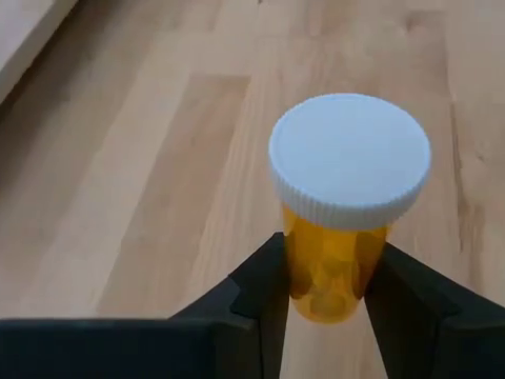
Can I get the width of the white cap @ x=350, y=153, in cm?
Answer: Around 2.5 cm, I'd say.
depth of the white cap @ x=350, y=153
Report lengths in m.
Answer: The depth is 0.054 m.
